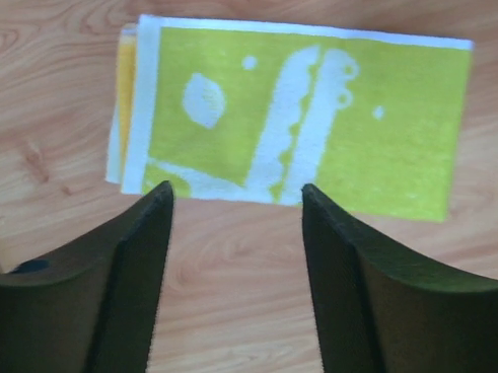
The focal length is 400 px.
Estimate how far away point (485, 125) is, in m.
0.288
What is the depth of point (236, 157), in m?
0.290
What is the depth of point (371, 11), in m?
0.280
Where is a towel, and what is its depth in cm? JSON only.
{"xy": [247, 112], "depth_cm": 28.4}
